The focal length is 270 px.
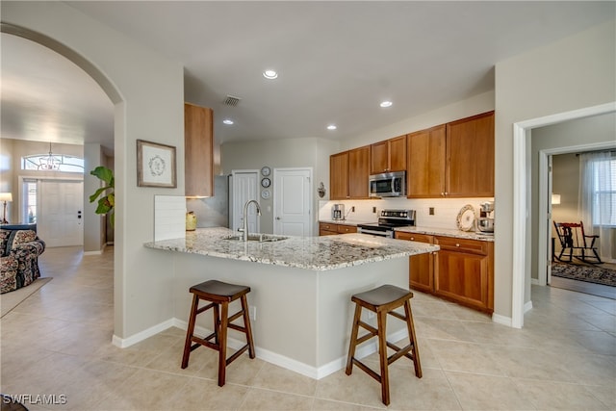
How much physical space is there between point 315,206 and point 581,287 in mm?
4452

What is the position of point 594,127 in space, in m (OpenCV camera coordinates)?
(3.92, -1.07, 3.65)

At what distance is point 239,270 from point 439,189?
290 centimetres

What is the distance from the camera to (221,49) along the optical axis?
8.03 ft

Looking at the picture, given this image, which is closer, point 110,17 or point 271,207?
point 110,17

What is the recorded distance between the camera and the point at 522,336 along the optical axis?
2502 mm

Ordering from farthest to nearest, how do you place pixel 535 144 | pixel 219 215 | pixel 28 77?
pixel 219 215
pixel 535 144
pixel 28 77

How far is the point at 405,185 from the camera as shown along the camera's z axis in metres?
4.15

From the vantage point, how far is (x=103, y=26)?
2131mm

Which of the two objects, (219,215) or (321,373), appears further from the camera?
(219,215)

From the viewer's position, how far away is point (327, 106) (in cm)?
389

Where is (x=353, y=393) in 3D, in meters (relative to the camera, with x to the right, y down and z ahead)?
(0.30, 1.24, 1.76)

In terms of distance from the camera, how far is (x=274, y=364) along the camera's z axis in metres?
2.05

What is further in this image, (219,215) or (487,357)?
(219,215)

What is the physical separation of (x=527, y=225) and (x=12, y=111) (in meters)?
7.37

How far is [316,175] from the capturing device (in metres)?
5.73

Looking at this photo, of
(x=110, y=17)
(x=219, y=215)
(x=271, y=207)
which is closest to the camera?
(x=110, y=17)

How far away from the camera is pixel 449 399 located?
170cm

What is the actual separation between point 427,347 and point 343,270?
1.10 metres

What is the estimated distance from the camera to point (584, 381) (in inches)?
73.6

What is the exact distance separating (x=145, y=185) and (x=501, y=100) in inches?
141

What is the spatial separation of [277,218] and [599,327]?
495 cm

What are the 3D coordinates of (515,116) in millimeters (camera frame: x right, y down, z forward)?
(2079, -888, 2672)
